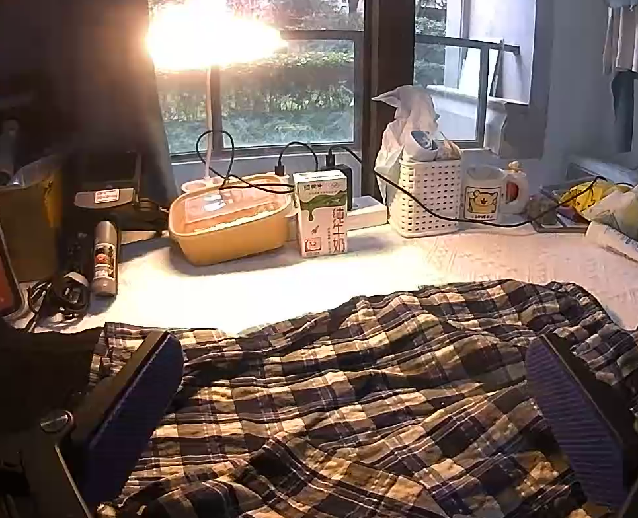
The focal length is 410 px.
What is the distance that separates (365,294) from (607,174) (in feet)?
6.370

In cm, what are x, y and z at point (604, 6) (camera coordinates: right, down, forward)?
(136.0, -119.2, 131.6)

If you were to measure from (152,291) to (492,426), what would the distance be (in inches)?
14.92

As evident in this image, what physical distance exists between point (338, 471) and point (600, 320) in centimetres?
29.0

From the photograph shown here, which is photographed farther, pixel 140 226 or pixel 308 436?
pixel 140 226

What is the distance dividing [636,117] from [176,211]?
1.992 meters

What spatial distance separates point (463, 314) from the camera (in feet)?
1.208

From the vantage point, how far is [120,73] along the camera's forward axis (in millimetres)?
448

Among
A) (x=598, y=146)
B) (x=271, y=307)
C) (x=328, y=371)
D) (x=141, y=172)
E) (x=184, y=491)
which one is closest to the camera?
(x=184, y=491)

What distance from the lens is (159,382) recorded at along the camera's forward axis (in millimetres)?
94

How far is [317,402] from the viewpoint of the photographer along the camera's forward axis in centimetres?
30.0

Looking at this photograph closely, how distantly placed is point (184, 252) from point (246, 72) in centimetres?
168.5

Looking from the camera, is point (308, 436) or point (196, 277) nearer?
point (308, 436)

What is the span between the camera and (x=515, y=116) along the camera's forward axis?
195.3 centimetres

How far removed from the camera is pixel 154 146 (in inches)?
20.21

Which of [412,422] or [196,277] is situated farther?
[196,277]

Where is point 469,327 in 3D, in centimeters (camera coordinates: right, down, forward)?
(13.5, 6.4, 35.1)

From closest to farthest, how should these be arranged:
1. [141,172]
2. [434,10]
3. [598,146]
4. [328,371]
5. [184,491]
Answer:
[184,491] → [328,371] → [141,172] → [598,146] → [434,10]

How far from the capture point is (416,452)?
9.11 inches

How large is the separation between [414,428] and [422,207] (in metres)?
0.360

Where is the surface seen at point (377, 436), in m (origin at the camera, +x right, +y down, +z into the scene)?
(0.038, 0.126, 0.267)

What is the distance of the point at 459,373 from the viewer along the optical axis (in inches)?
12.12

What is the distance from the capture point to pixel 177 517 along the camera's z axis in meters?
0.163
